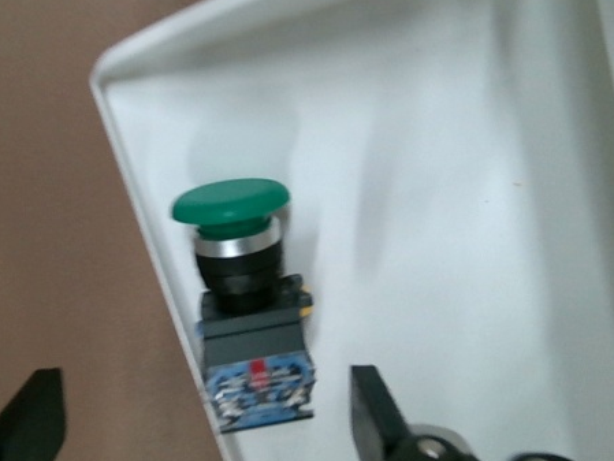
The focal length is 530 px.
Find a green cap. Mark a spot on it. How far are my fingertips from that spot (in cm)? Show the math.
Where the fingertips would meet: at (206, 379), depth ≈ 16.4 cm
Green cap: at (227, 208), depth ≈ 16.4 cm
Ahead = object depth - fingertip depth = 16.4 - 16.4 = 0.0 cm
Right of the fingertips ≈ 0.7 cm
Down from the fingertips ≈ -5.3 cm
Total distance = √(ahead² + right² + down²) = √(0.0² + 0.7² + (-5.3)²) = 5.3 cm
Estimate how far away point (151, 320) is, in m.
0.28
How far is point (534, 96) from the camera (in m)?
0.17
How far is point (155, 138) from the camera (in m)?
0.19
